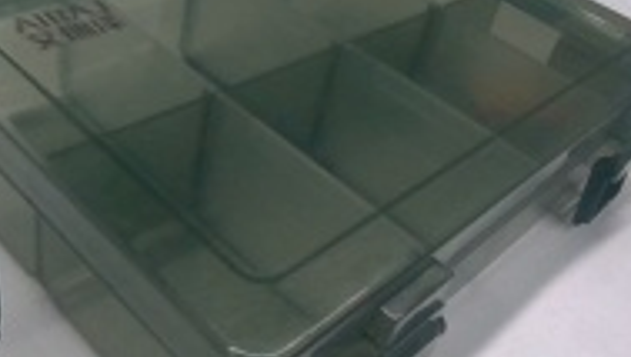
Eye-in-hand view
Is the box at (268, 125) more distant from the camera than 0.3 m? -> Nope
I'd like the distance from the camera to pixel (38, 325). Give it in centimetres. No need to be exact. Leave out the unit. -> 16
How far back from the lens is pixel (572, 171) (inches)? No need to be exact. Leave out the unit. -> 8
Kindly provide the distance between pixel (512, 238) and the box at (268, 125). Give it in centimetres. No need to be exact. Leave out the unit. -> 8
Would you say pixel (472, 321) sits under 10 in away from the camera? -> Yep
